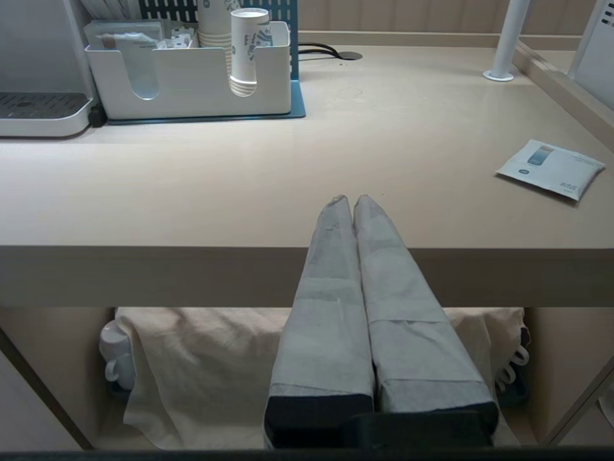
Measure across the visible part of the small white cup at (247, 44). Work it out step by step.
Real size ~ 5.5 cm
Edges: (232, 45), (272, 44)
Size in the image = sqrt((272 - 232)**2 + (45 - 44)**2) = 40 px
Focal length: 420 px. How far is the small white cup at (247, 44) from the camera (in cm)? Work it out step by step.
Distance from the camera = focal length * real size / size in the image = 420 * 5.5 / 40 = 57.8 cm
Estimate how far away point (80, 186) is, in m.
0.500
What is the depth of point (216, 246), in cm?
41.9
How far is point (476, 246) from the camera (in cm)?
42.4
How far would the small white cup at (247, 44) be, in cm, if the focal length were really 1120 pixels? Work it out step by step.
Distance from the camera = focal length * real size / size in the image = 1120 * 5.5 / 40 = 154.0 cm
